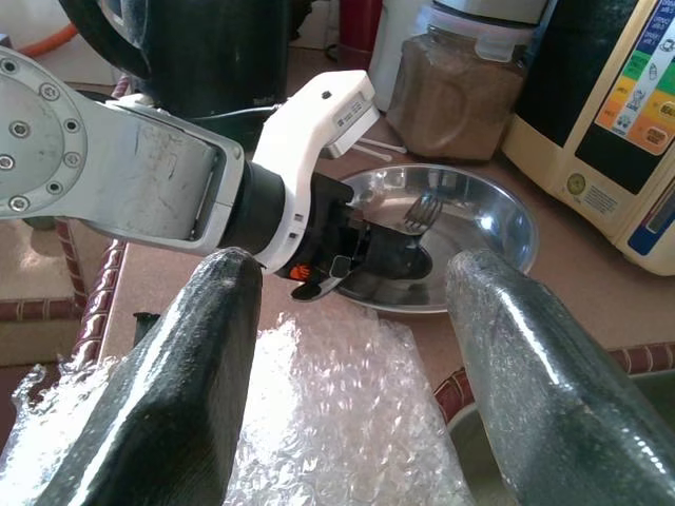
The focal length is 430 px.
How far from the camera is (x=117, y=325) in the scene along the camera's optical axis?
251mm

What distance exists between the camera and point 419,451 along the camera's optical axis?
174 millimetres

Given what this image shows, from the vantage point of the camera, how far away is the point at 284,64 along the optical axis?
423mm

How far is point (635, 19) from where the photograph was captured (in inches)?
13.11

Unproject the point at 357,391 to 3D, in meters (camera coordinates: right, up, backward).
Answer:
(0.010, -0.067, -0.196)

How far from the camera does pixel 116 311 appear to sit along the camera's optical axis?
0.26 metres

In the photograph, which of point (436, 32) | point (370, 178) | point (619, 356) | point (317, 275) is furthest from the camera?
point (436, 32)

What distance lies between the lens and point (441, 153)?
0.47m

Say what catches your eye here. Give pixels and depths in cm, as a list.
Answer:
- bowl (464,231): 34.1 cm

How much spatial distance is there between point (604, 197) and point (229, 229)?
0.33 meters

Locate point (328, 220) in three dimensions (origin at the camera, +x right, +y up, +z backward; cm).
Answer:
(-0.4, 1.5, -24.1)

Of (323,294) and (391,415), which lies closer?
(391,415)

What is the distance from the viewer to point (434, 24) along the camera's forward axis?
0.43 metres

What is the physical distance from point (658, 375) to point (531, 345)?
324mm

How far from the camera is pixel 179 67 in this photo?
38.6cm

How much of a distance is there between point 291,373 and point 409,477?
72mm

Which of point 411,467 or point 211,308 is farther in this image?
point 411,467

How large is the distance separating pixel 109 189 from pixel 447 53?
1.207ft
